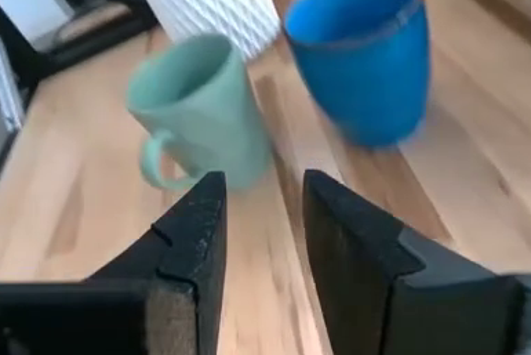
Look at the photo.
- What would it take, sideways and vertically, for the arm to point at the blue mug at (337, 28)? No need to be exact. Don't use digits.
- seven centimetres to the right, zero centimetres up
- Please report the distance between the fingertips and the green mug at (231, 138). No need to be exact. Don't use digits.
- twenty-one centimetres
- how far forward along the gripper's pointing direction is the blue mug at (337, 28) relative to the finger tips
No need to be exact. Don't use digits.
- twenty-two centimetres
